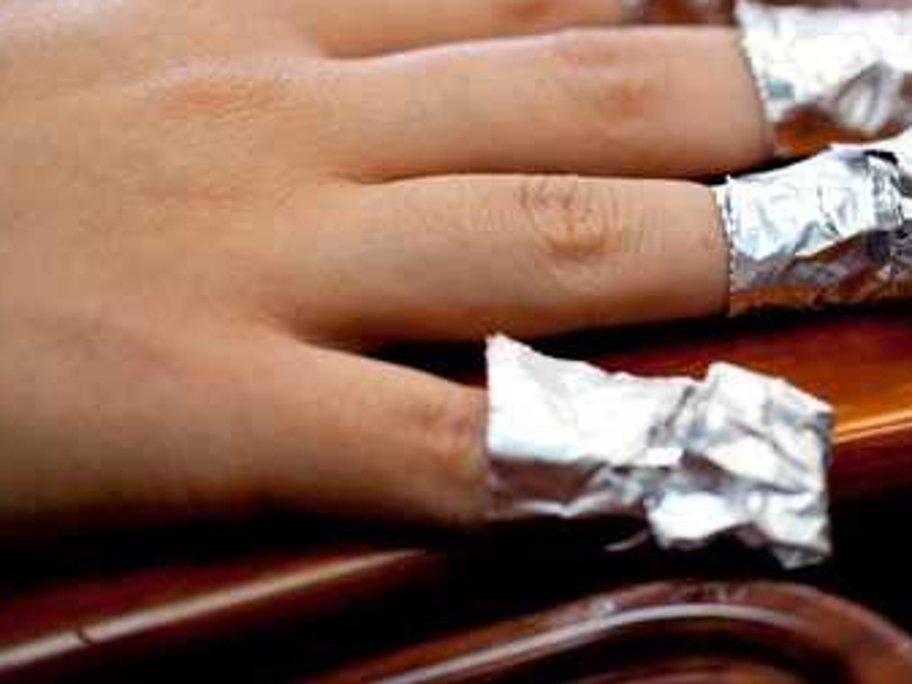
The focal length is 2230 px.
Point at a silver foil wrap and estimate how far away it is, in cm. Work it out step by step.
Location: (660, 451)
Opposite edges: (489, 419), (823, 481)
Size in the image = √((823 − 489)² + (481 − 419)²) = 340 px
Physical size ≈ 4.0 cm
Distance = focal length × physical size ÷ size in the image = 2230 × 4.0 ÷ 340 = 26.2 cm
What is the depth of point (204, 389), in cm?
26.6
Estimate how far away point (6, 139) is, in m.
0.28
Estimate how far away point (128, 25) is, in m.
0.30
